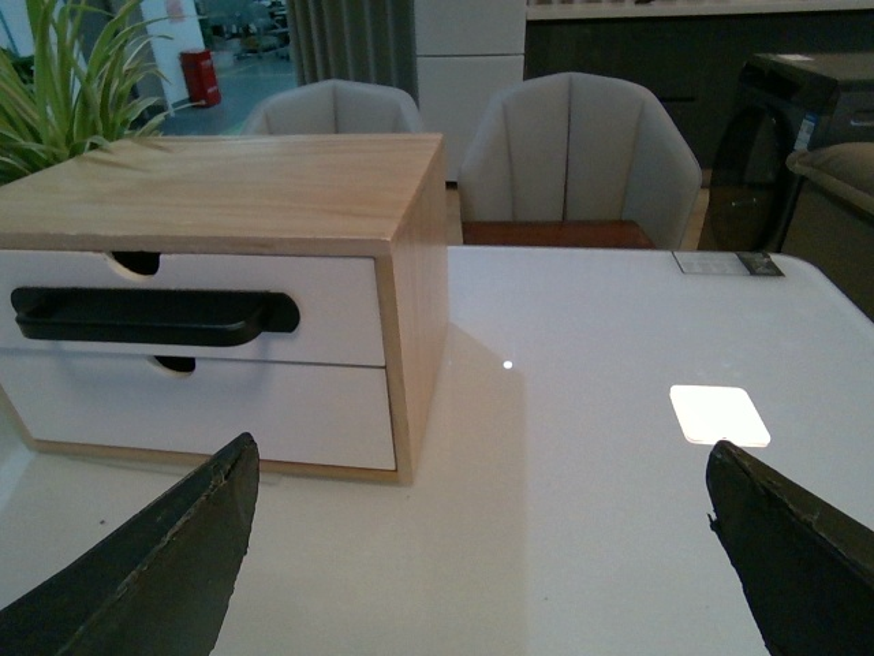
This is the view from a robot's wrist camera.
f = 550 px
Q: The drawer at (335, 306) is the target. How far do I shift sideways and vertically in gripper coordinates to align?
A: left: 0.073 meters, then down: 0.088 meters
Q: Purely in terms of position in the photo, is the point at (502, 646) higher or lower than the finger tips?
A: lower
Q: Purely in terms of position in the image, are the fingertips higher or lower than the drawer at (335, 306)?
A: lower
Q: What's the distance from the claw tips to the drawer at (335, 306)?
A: 0.258 meters
